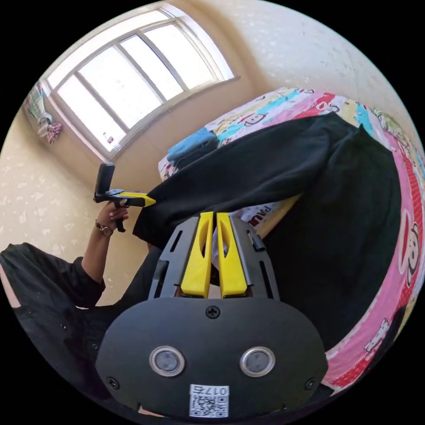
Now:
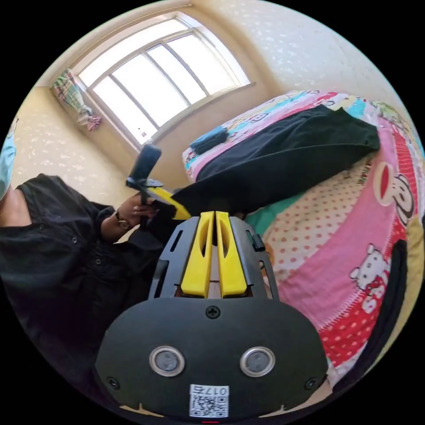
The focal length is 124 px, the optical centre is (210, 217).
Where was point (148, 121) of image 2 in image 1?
[116, 124]
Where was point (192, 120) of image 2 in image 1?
[167, 120]
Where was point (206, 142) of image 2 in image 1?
[190, 153]
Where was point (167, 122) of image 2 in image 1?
[137, 123]
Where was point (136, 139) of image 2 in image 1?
[103, 146]
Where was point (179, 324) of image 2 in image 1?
on the gripper
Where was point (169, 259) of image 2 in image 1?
on the gripper
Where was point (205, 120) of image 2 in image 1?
[182, 120]
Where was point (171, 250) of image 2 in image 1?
on the gripper
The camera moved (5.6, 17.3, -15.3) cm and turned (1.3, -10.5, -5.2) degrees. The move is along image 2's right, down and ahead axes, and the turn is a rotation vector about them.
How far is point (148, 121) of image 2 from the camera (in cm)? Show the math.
Match in image 1: (116, 124)
Lens distortion: too large to triangulate
Depth ≈ 112.6 cm
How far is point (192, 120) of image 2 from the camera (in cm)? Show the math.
Match in image 1: (167, 120)
Lens distortion: too large to triangulate
Depth ≈ 114.1 cm
